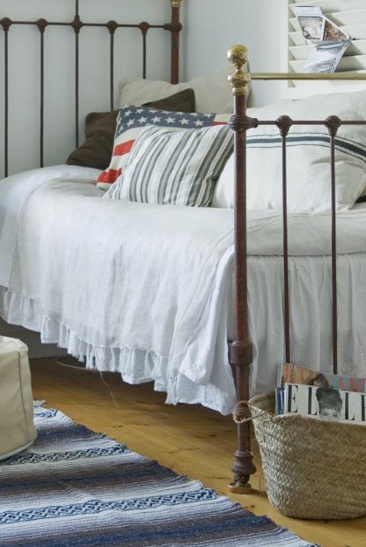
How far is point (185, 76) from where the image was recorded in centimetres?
472

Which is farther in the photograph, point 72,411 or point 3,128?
point 3,128

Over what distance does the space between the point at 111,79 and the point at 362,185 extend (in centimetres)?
170

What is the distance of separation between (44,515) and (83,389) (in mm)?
1342

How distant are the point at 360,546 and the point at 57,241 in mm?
1530

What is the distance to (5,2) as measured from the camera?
4.34 m

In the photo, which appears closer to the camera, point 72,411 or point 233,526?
point 233,526

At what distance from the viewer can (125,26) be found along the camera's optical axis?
458 cm

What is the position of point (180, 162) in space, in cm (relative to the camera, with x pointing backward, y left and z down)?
(-356, 1, -34)

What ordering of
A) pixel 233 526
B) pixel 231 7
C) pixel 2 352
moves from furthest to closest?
1. pixel 231 7
2. pixel 2 352
3. pixel 233 526

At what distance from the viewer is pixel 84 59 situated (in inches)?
178

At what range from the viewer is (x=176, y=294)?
9.58 feet

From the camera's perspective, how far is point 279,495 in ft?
8.52

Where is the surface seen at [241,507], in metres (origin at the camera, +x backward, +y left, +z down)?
(-2.64, -0.13, 0.52)

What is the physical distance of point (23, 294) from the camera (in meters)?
3.84

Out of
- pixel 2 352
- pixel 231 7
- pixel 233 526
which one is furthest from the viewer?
pixel 231 7

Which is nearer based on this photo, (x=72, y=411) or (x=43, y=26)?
(x=72, y=411)

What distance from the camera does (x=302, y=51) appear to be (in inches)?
155

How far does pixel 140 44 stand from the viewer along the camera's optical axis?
463cm

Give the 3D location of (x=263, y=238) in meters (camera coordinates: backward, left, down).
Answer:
(-2.79, -0.19, -0.08)

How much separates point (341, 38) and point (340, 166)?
2.51 feet

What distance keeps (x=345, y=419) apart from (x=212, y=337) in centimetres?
37

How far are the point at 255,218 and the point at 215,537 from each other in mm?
818
